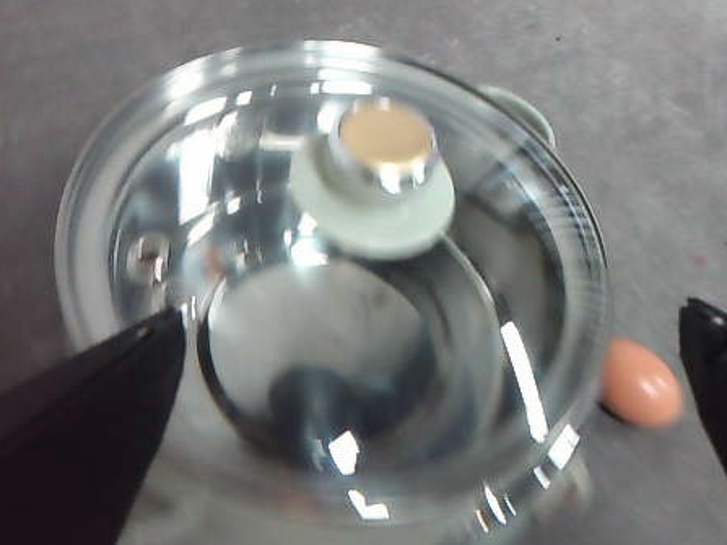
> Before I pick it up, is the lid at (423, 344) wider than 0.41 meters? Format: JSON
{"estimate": false}
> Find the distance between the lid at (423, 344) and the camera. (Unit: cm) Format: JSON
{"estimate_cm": 43.1}
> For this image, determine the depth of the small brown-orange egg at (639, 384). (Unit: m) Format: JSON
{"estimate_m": 0.436}
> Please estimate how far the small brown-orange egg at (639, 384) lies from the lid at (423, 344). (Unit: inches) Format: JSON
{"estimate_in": 5.1}
